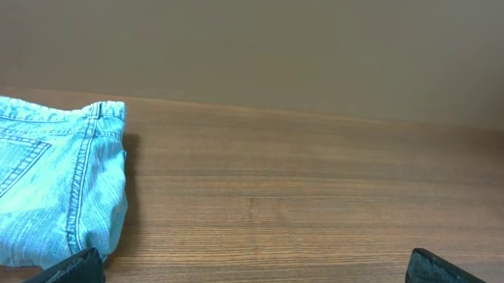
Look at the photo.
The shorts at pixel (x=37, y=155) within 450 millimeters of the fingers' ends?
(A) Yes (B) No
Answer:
(A)
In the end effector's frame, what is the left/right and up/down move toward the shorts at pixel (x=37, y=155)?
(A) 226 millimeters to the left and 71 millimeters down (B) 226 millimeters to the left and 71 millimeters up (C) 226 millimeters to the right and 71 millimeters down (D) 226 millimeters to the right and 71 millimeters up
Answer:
(A)
